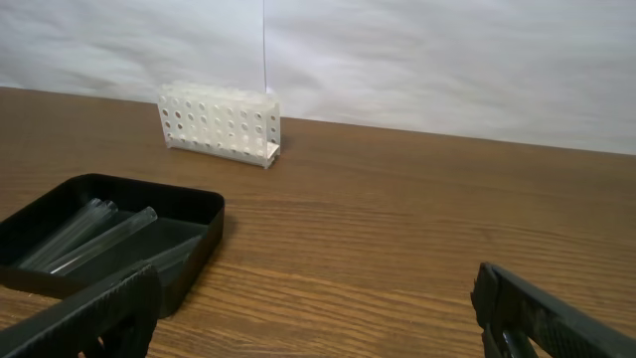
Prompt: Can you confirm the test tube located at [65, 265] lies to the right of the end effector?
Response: Nope

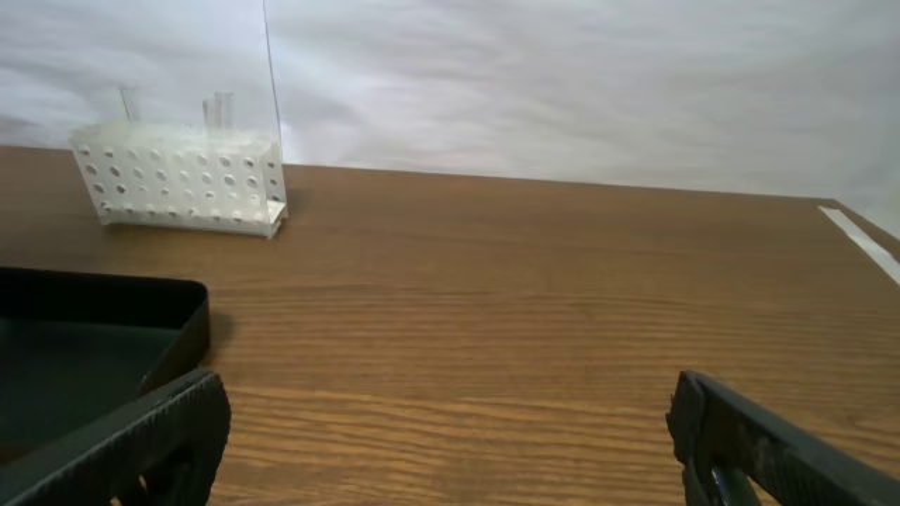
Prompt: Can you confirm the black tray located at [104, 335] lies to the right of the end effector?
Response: Nope

